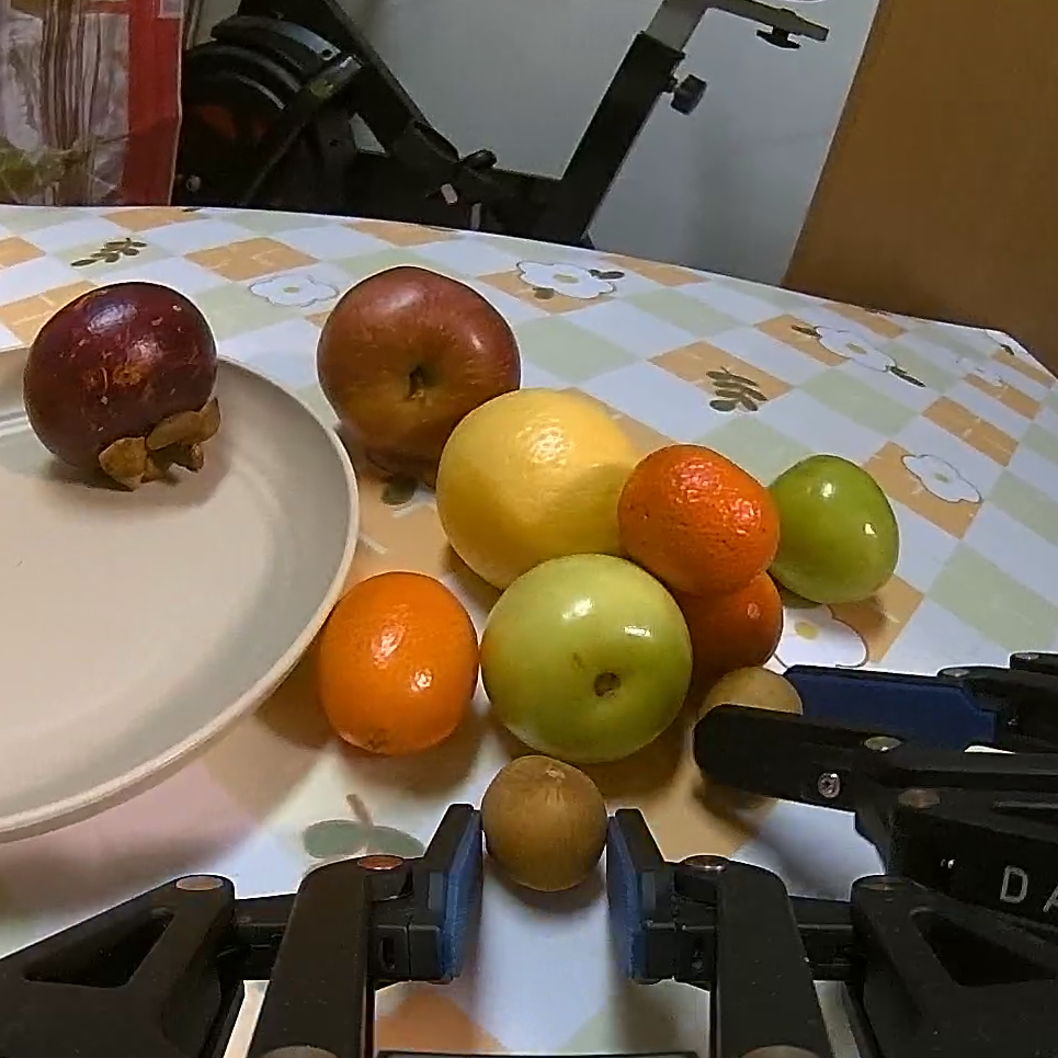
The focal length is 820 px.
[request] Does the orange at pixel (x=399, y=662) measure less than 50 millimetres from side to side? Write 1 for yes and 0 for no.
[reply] 1
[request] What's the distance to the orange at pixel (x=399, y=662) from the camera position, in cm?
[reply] Looks like 16.7 centimetres.
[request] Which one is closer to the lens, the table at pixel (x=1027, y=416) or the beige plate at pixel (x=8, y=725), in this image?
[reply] That would be the beige plate.
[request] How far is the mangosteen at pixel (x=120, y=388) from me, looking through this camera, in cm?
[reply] Roughly 19.5 centimetres from the viewpoint.
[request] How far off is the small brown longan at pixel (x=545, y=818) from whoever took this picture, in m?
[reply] 0.147 metres from the camera.
